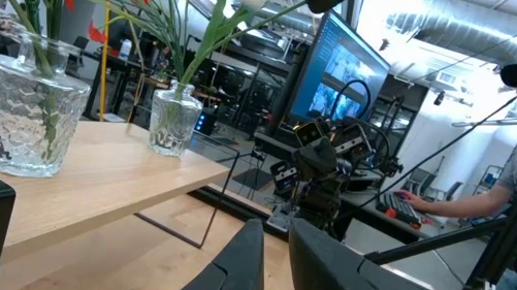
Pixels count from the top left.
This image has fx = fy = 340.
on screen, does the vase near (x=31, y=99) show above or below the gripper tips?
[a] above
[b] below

a

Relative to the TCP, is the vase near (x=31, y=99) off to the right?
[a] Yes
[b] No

b

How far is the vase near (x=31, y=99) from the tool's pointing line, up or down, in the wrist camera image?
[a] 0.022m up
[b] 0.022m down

a

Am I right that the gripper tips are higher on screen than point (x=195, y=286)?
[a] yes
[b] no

a

